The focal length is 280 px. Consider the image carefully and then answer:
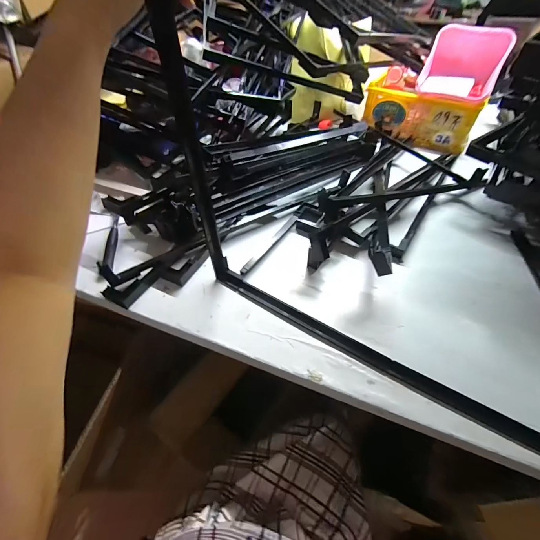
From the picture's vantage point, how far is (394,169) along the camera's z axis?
85.7 centimetres

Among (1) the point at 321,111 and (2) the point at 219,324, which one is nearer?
(2) the point at 219,324

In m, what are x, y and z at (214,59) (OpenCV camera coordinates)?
(-0.138, -0.520, 0.690)

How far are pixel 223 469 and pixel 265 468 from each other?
0.087m

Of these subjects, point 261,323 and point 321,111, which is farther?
point 321,111

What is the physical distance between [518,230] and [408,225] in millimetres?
249

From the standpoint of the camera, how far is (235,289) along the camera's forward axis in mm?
544

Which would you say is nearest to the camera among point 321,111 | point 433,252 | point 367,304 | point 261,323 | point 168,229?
point 261,323

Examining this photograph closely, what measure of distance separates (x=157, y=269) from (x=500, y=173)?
0.806m

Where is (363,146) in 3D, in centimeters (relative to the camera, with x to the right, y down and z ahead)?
(28.5, -37.6, 84.6)

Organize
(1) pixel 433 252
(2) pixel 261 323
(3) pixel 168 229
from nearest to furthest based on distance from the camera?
1. (2) pixel 261 323
2. (3) pixel 168 229
3. (1) pixel 433 252

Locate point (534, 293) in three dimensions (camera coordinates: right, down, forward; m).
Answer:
(0.504, 0.045, 0.532)

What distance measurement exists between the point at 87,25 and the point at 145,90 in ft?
2.211

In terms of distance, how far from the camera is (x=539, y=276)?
56.2 cm

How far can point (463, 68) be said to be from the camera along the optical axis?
0.847 metres

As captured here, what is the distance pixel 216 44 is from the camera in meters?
0.990

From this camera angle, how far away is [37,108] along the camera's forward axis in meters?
0.223

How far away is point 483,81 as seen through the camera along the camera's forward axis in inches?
32.79

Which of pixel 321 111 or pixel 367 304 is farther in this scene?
pixel 321 111

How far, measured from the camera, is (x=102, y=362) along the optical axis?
1.791 ft

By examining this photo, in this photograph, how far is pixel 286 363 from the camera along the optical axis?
17.86 inches

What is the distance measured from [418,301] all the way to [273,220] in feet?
1.429

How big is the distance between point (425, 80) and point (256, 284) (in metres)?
0.891
